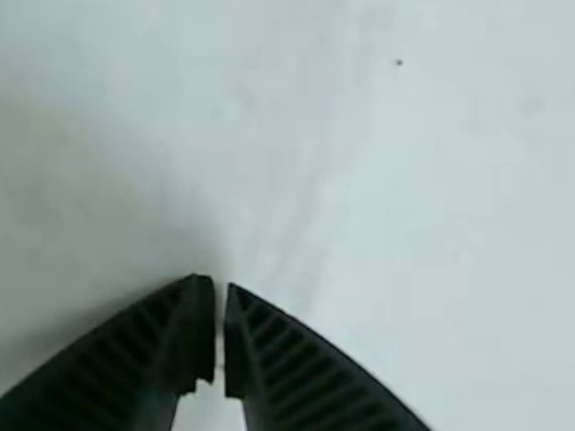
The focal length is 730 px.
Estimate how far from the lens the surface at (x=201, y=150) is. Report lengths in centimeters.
11.5 centimeters
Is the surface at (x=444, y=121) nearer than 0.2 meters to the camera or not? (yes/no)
yes
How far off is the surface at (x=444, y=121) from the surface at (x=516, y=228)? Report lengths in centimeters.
2.6 centimeters
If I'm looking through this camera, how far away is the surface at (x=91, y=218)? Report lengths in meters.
0.112 meters
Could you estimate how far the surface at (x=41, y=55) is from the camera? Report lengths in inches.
4.1 inches
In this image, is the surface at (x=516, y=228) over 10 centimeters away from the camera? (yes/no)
yes
